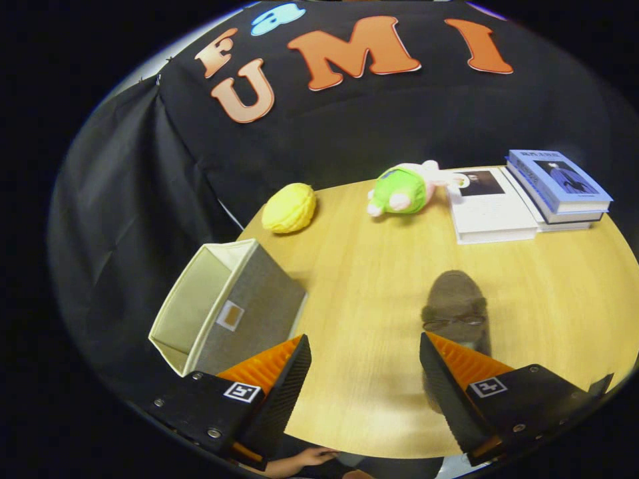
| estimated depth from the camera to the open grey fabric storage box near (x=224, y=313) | 10.2 in |
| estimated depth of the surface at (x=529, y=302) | 7.7 in |
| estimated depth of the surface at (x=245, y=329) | 11.1 in |
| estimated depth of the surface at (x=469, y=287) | 8.6 in |
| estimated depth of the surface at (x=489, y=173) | 15.8 in |
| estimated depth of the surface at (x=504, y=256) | 10.8 in |
